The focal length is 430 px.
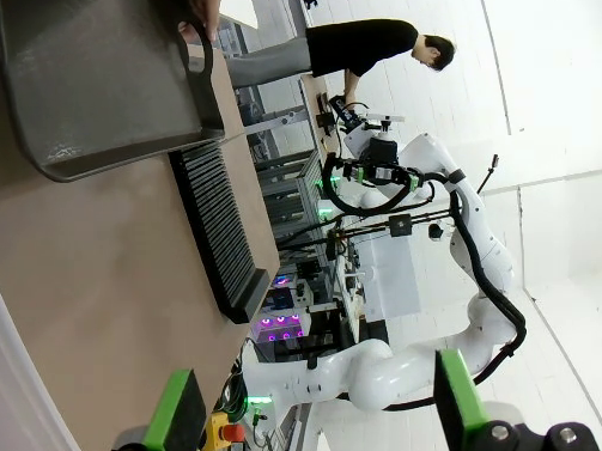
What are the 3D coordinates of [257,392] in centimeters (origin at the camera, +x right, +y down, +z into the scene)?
(-10.7, 41.2, 101.3)

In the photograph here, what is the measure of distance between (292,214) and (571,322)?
315.4 cm

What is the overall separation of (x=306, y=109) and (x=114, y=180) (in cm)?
191.9

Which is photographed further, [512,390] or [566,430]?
[512,390]

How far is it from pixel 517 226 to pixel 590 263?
113.2cm

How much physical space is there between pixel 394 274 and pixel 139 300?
2.477 m

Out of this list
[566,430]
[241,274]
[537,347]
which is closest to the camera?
[566,430]

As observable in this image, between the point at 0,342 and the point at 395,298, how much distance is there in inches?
108.61

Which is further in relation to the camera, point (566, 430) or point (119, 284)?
point (119, 284)

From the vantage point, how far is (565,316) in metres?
3.874

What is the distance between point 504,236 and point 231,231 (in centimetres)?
428.6

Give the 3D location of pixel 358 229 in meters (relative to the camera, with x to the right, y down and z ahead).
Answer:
(0.371, 0.022, 2.787)

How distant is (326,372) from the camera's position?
1.011 metres

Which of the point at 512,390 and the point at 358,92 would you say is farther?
the point at 358,92

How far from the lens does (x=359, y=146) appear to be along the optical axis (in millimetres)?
899

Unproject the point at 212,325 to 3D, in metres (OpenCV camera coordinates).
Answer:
(-0.151, 0.170, 0.715)

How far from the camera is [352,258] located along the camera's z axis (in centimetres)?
294.6

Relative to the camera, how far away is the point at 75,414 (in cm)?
36.2

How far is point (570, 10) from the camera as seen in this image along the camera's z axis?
11.207 ft

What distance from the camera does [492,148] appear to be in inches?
161.55

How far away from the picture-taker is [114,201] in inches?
20.28

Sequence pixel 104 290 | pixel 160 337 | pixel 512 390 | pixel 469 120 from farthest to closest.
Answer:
pixel 469 120, pixel 512 390, pixel 160 337, pixel 104 290

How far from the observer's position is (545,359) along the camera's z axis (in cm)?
345.9
